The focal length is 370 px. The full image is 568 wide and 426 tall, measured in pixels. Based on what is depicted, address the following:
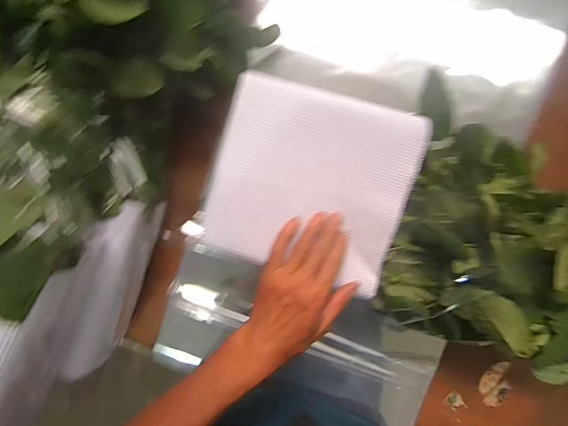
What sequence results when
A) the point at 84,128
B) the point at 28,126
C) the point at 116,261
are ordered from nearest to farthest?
the point at 28,126, the point at 84,128, the point at 116,261

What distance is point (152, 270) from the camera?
555 millimetres

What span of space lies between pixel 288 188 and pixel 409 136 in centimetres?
14.3

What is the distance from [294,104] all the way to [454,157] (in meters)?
0.203

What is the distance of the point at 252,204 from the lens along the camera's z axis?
1.275 ft

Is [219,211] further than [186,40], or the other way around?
[186,40]

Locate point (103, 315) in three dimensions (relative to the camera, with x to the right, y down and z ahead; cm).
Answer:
(-21.4, 12.2, 43.4)

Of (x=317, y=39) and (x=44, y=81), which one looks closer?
(x=44, y=81)

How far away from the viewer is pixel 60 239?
0.292 m

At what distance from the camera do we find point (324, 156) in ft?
1.291

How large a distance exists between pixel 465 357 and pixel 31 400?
21.51 inches

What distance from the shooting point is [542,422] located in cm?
55.1

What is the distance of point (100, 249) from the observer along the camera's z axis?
40.4 cm

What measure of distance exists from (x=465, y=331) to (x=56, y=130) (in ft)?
1.669

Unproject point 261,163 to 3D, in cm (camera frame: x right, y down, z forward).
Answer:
(-2.4, -5.2, 38.5)

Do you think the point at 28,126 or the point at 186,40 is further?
the point at 186,40

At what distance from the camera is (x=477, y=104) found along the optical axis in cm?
51.7

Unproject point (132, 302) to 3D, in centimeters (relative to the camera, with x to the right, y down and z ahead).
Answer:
(-21.6, 12.8, 52.3)

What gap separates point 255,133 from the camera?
1.232 feet

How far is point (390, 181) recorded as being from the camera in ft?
1.340

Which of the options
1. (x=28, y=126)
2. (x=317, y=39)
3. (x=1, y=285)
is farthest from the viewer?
(x=317, y=39)

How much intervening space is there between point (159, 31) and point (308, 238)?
0.915ft

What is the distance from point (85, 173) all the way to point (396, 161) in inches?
12.92
